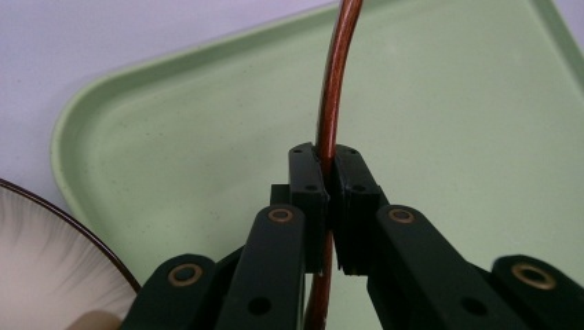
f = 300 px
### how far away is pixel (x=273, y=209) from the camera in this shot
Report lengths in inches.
It's about 3.0 inches away.

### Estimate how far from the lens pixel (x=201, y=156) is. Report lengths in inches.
Roughly 5.4 inches.

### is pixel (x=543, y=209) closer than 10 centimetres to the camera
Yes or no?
No

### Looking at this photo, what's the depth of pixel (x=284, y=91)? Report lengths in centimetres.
That's 15.9 centimetres.

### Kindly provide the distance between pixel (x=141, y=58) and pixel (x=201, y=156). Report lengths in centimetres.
The distance is about 5.4 centimetres.

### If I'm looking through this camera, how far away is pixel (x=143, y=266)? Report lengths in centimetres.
Its depth is about 12.1 centimetres.

